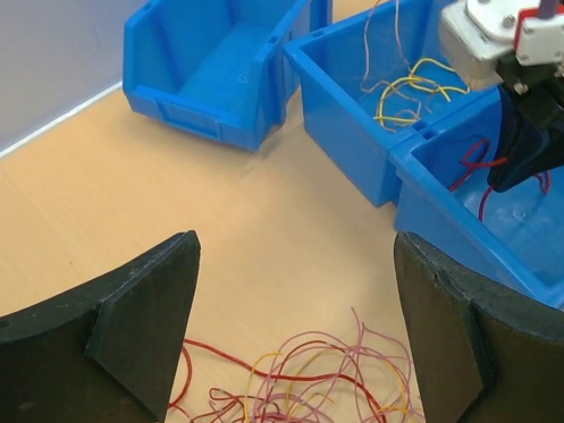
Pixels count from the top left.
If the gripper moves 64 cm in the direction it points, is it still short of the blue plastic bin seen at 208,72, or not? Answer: nope
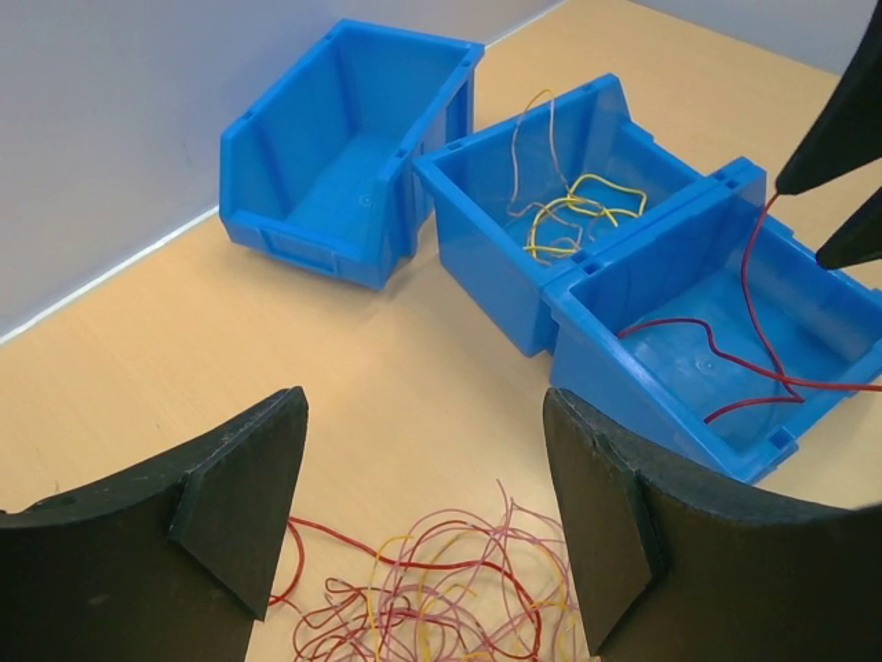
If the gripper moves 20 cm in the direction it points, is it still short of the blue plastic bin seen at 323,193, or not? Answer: yep
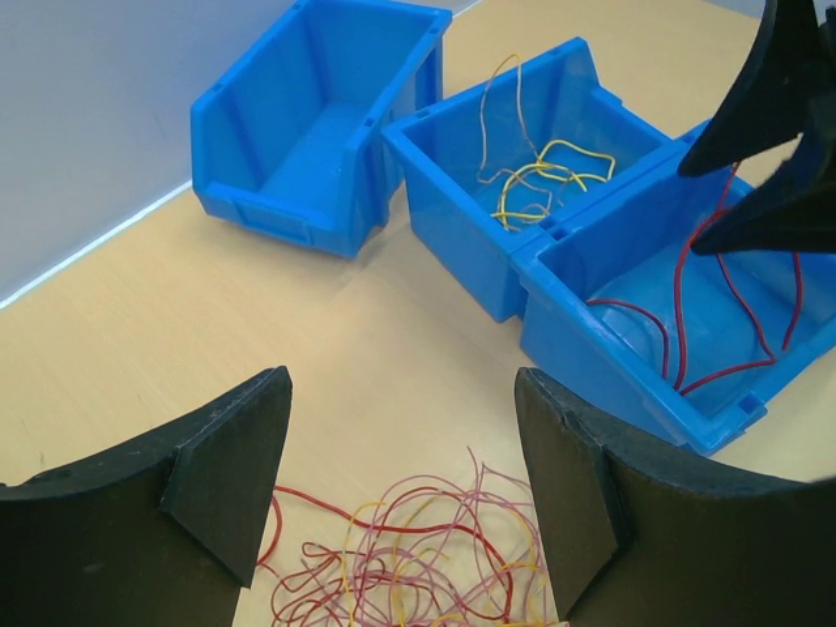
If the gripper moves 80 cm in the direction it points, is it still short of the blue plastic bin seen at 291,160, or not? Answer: nope
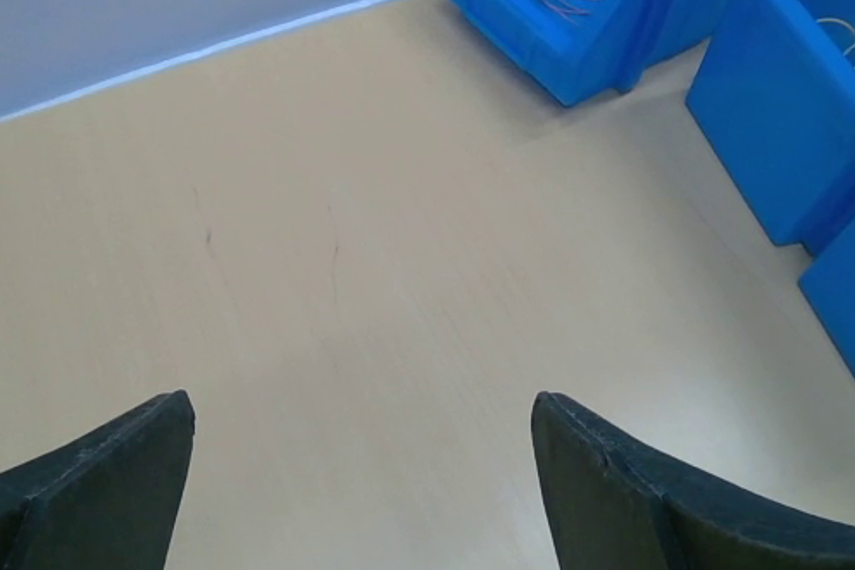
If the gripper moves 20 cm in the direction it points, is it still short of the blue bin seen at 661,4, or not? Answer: yep
